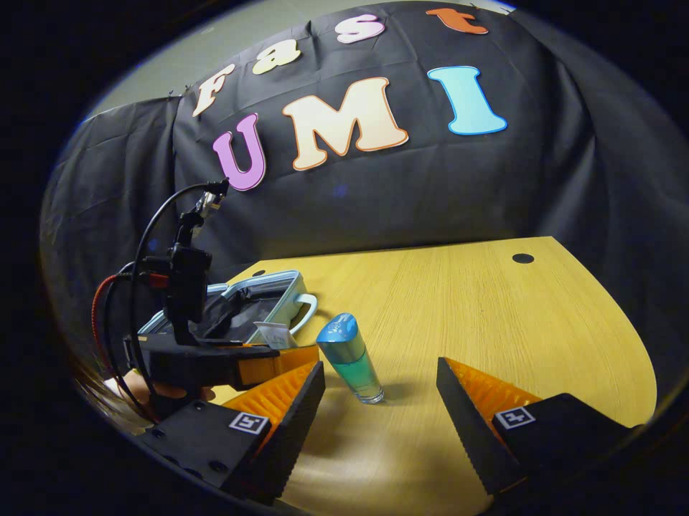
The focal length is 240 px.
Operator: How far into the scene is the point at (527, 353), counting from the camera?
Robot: 21.0 cm.
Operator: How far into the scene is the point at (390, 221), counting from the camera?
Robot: 67.7 cm.
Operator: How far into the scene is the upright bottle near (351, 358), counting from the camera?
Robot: 19.4 cm.
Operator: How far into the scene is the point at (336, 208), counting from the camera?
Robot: 72.3 cm.
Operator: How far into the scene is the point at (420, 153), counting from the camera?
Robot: 54.9 cm.
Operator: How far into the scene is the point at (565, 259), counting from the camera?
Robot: 35.4 cm.
